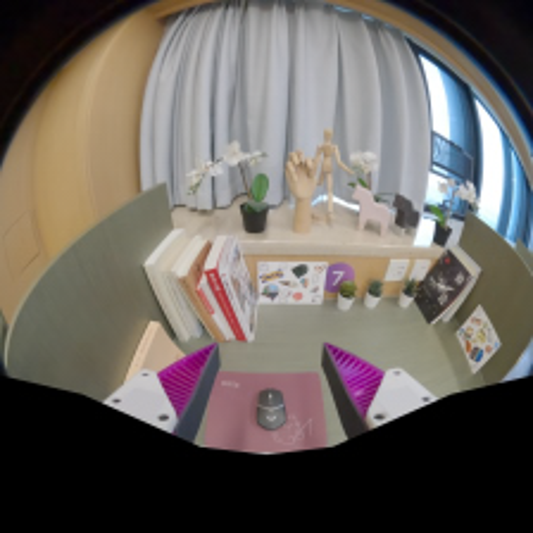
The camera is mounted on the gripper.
Gust hitting the dark book on its centre-facing side: would it move left or right in the photo? right
If someone who confuses left with right were asked to point at the object on the right here, which would they point at, the dark book or the grey computer mouse? the grey computer mouse
A caption banner slides in from one edge of the photo. From which edge, bottom or top, must it come to cover the grey computer mouse before the dark book? bottom
Reading the photo as a north-up map, which of the dark book or the grey computer mouse would you reach first when walking in from its southern edge? the grey computer mouse
Suppose a laser rangefinder on the camera measures both. Which reflection returns later, the dark book or the grey computer mouse? the dark book
